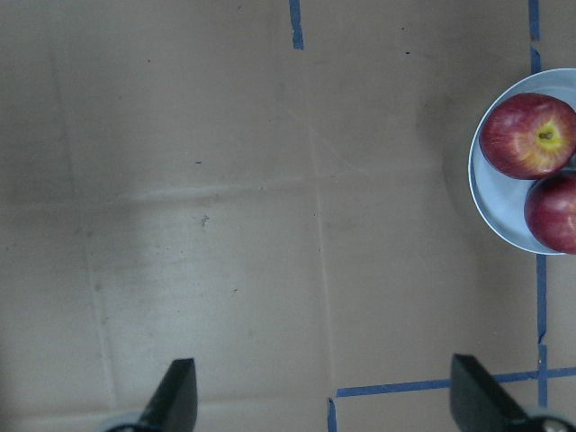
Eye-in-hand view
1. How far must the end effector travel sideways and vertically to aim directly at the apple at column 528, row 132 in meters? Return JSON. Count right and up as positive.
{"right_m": 0.192, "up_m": 0.109}
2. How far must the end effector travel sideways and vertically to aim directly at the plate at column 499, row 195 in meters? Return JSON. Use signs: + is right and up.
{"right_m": 0.201, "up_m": 0.052}
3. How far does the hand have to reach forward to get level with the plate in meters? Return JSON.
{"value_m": 0.278}
